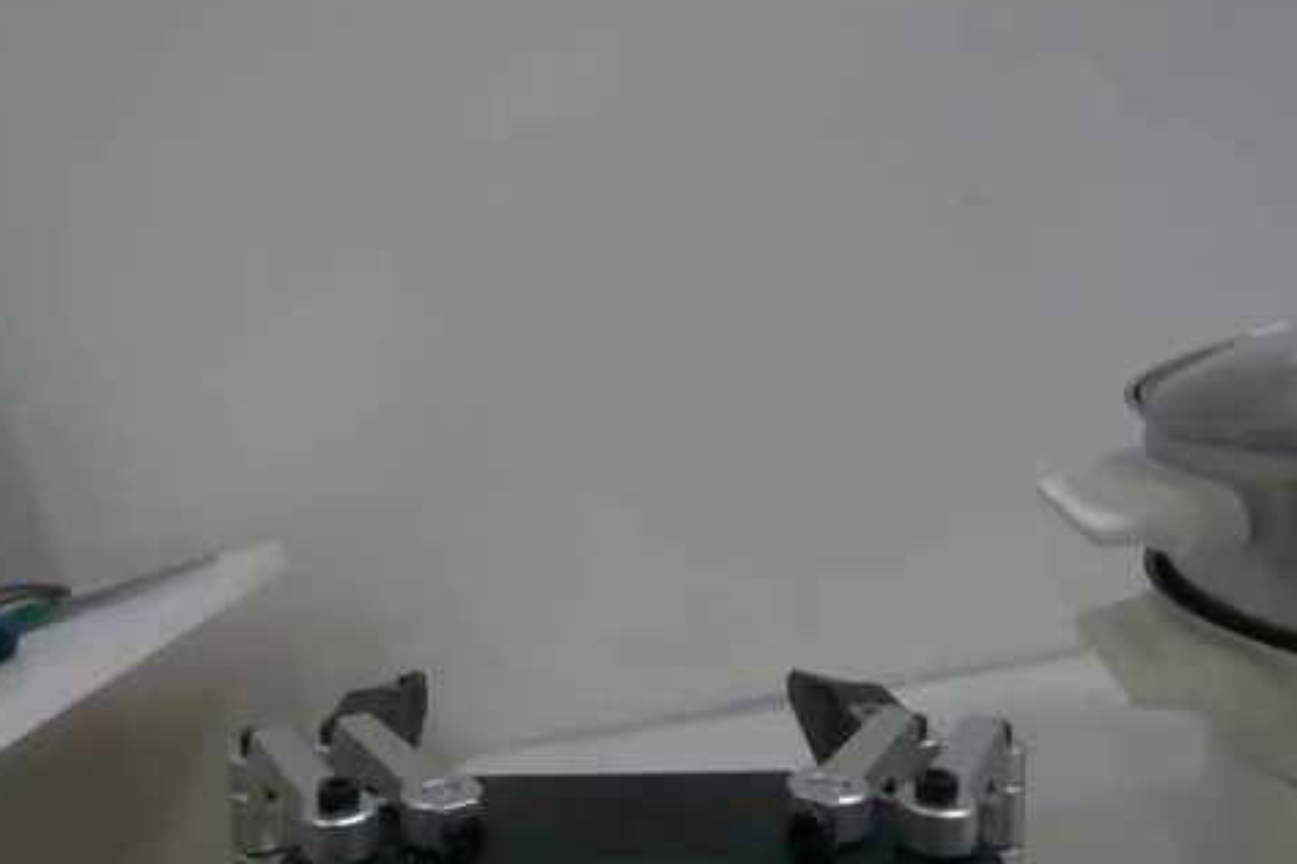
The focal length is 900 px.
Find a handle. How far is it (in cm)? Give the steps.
Pixel: (1131, 503)
Edge pixels: (1040, 483), (1248, 520)
Size in the image = sqrt((1248 - 1040)^2 + (520 - 483)^2) = 211 px
True size: about 7.6 cm
Depth = focal length * true size / size in the image = 900 * 7.6 / 211 = 32.4 cm
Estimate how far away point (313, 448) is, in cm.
71.1
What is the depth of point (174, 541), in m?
0.744
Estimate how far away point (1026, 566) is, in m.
0.636
